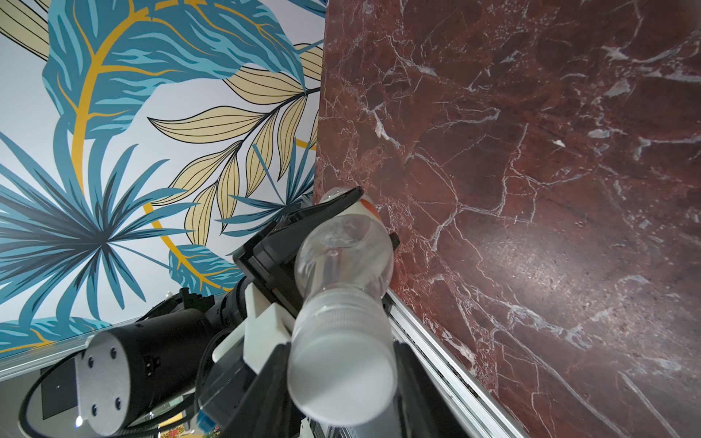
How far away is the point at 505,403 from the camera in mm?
312

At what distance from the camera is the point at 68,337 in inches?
22.60

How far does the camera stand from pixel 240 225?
685 mm

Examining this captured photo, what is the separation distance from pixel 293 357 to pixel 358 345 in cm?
2.2

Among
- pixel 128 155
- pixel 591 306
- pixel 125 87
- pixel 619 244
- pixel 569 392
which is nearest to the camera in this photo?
pixel 619 244

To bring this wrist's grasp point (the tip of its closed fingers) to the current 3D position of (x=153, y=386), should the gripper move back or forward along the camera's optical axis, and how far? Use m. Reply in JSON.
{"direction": "forward", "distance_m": 0.055}

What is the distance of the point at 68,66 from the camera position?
15.26 inches

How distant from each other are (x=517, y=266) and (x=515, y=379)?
13.4 cm

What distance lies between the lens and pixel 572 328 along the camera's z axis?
24.3 centimetres

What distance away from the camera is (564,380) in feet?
0.839

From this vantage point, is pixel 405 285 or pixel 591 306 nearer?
pixel 591 306

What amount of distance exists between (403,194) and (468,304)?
176 millimetres

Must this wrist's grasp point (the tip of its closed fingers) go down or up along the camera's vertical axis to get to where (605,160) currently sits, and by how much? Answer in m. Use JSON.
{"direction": "up", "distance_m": 0.094}

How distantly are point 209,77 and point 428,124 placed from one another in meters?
0.439

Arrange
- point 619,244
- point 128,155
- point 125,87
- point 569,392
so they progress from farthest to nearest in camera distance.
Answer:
point 128,155 > point 125,87 > point 569,392 > point 619,244

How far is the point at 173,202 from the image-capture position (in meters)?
0.562

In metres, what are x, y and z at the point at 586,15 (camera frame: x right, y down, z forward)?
(0.199, -0.153, 0.202)

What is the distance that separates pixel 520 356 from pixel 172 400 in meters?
0.348

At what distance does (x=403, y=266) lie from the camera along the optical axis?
430 mm

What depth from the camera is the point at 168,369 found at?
15.9 cm

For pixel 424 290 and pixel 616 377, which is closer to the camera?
pixel 616 377

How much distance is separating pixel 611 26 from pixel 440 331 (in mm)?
366

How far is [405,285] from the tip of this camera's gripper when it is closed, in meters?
0.362

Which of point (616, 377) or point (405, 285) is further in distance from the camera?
point (405, 285)

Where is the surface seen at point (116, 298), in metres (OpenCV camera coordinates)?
(-0.548, 0.186, 0.592)

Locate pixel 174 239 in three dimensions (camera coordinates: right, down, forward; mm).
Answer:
(-416, 55, 604)

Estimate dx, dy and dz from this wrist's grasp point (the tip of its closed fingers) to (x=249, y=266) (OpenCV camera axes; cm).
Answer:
(-7.1, -1.6, 8.7)
